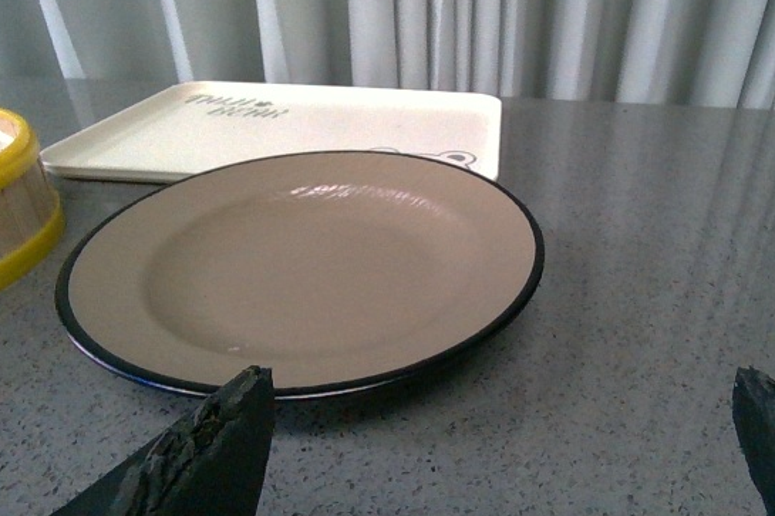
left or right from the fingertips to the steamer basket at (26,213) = left
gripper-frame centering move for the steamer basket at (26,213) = left: 10.2 inches / down: 3.0 inches
